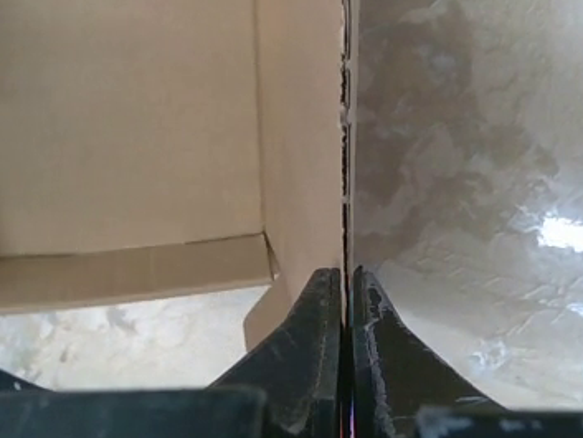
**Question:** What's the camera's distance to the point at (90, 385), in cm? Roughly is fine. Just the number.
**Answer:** 42

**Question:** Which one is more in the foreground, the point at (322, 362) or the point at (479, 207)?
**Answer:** point at (322, 362)

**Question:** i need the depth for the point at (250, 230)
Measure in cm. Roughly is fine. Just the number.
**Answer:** 32

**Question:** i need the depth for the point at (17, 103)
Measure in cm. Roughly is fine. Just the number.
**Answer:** 27

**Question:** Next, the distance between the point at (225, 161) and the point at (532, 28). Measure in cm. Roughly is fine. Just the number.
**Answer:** 14

